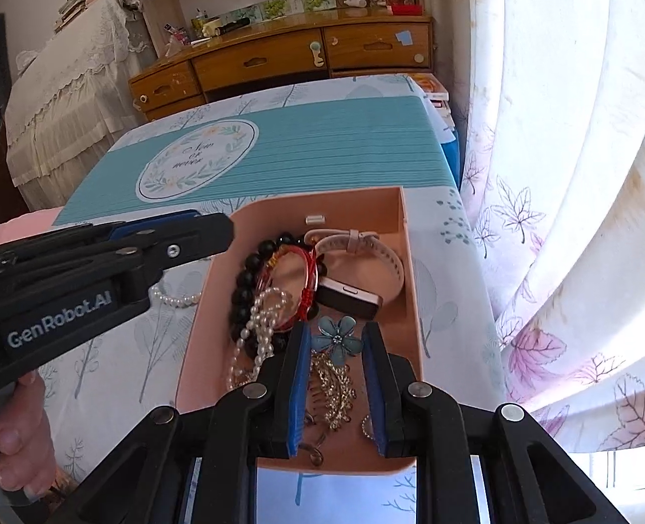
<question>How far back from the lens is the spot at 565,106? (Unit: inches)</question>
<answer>8.6 in.</answer>
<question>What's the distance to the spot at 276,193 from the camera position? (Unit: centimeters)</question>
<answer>30.8 cm.</answer>
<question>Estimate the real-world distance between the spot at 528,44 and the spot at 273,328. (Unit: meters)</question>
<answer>0.403 m.</answer>
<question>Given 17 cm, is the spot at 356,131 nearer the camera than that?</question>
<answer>No.</answer>
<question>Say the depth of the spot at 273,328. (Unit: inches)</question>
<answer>7.3 in.</answer>
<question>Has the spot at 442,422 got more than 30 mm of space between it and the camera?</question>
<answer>Yes.</answer>
